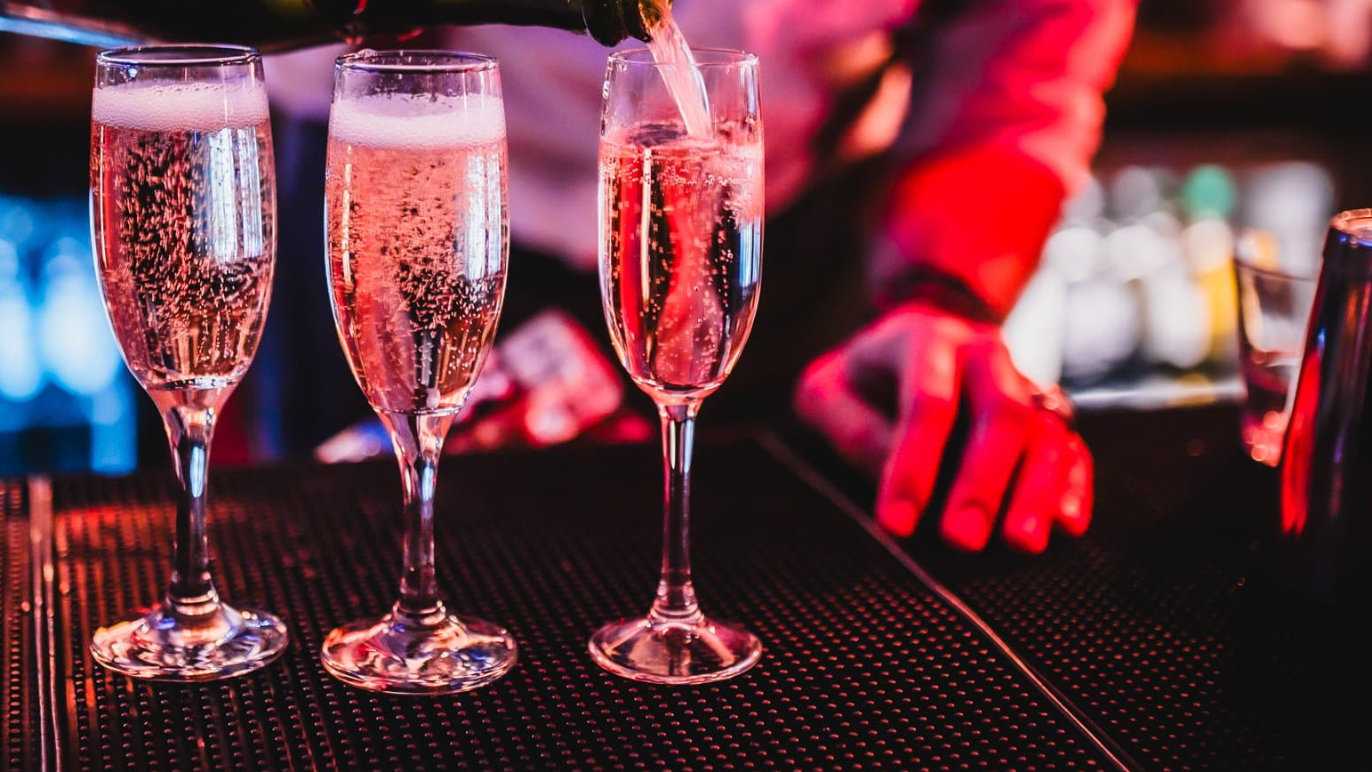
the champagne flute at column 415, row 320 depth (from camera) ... 80.0 cm
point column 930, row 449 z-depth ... 92.4 cm
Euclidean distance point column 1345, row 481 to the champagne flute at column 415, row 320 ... 31.8 cm
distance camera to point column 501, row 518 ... 92.3 cm
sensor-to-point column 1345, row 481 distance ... 81.8 cm
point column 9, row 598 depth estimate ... 84.0 cm
